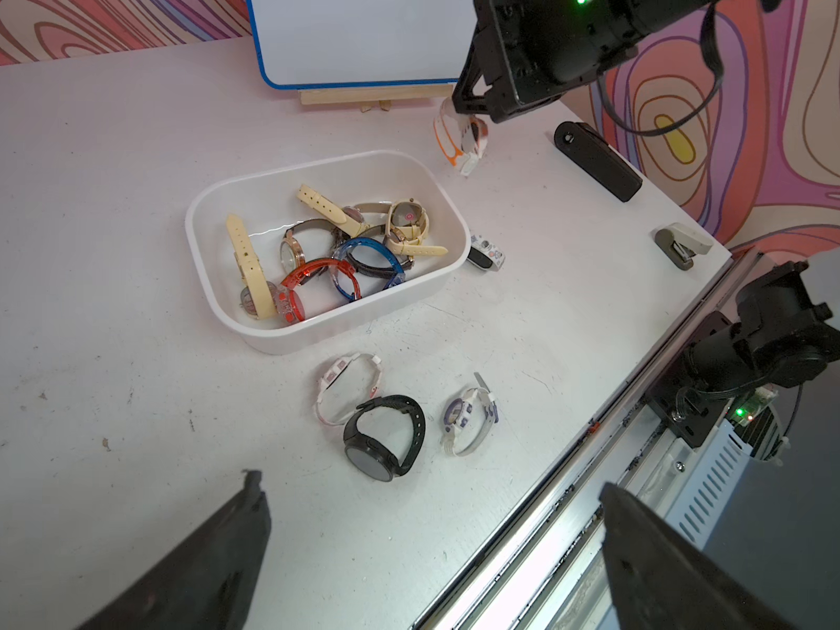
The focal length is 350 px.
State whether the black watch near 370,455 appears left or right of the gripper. Left
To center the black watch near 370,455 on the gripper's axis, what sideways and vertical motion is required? 4.3 centimeters to the left, 12.1 centimeters down
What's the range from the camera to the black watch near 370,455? 26.1 centimeters
